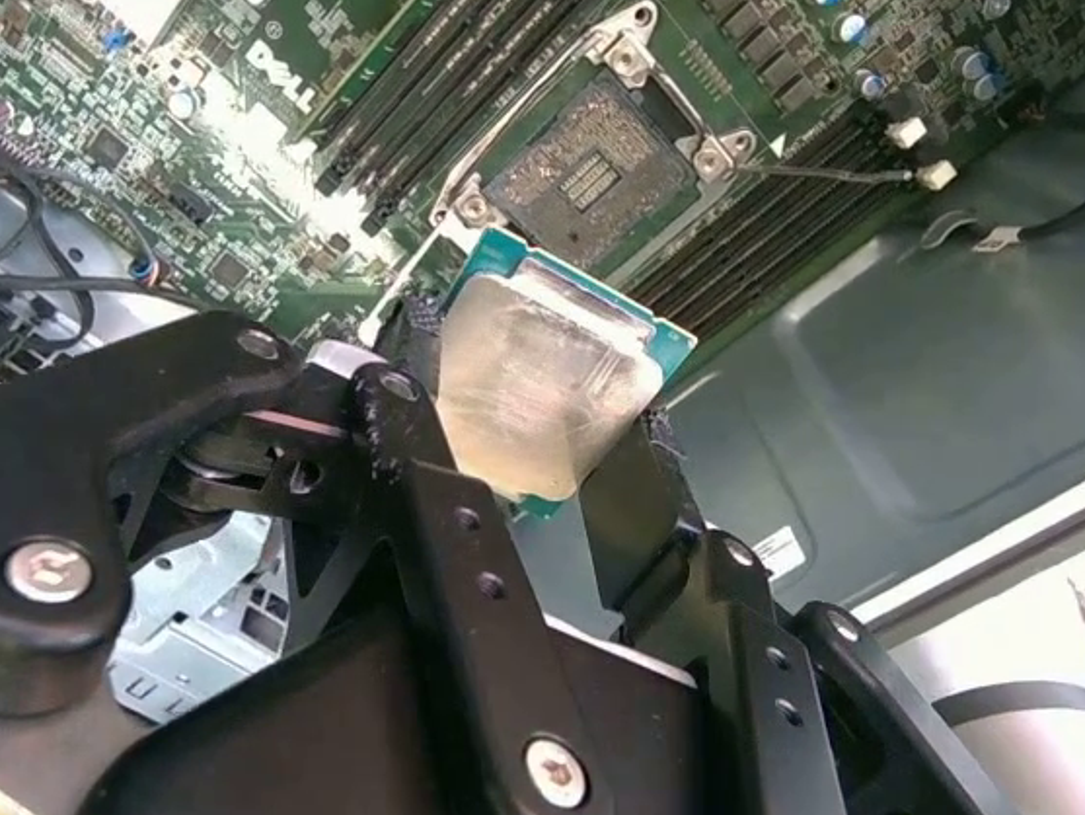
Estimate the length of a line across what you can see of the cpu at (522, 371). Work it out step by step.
Physical span: about 4.1 cm
Opposite edges: (442, 326), (625, 430)
Span in pixels = sqrt((625 - 442)^2 + (430 - 326)^2) = 210 px
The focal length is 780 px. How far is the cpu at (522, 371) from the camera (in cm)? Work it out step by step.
Depth = focal length * physical span / span in pixels = 780 * 4.1 / 210 = 15.2 cm
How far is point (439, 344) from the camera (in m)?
0.134
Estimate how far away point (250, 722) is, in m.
0.061
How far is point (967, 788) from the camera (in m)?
0.088
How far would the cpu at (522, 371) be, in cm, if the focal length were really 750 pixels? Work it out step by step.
Depth = focal length * physical span / span in pixels = 750 * 4.1 / 210 = 14.6 cm
